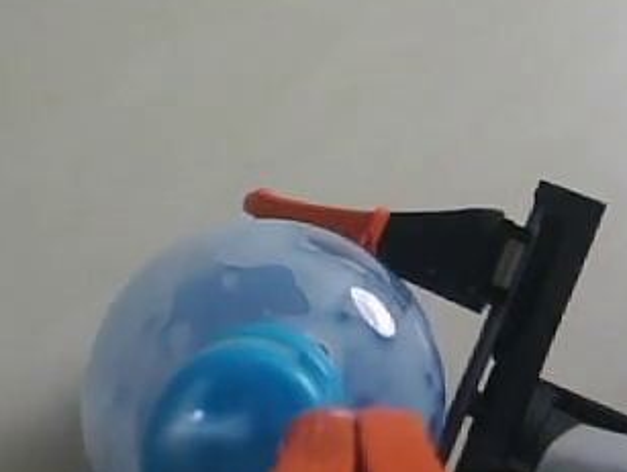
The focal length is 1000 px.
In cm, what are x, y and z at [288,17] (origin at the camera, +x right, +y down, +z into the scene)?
(-1.1, -10.2, 46.8)

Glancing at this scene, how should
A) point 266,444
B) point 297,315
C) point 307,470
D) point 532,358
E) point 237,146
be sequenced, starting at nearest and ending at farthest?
point 307,470 < point 266,444 < point 297,315 < point 532,358 < point 237,146

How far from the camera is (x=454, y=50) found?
47.7 cm

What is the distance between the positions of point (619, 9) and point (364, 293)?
337 millimetres

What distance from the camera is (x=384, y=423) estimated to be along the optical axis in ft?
0.367

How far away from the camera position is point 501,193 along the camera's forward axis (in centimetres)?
45.4

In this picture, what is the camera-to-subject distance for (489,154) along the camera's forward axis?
460mm

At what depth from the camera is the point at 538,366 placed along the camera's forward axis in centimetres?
25.7

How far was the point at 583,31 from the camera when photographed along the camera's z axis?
0.494 meters

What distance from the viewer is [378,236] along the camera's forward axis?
10.67 inches

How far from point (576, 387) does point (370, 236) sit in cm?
19.8

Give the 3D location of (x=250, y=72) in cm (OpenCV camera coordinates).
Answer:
(-2.8, -7.4, 45.4)

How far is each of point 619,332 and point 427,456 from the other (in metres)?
0.359

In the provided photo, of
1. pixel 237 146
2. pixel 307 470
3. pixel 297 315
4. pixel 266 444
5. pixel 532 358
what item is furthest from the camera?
pixel 237 146

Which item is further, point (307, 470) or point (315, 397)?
point (315, 397)

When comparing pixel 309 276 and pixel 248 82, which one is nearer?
pixel 309 276

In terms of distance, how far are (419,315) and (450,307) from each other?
19.7 cm

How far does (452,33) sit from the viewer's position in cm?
48.0

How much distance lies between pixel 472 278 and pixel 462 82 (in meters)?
0.217

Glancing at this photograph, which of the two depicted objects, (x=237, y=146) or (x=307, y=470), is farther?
(x=237, y=146)

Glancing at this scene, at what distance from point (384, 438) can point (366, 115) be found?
1.175ft

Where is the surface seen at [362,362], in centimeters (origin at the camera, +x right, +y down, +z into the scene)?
(1.0, 2.7, 21.4)

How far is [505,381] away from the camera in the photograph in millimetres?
258
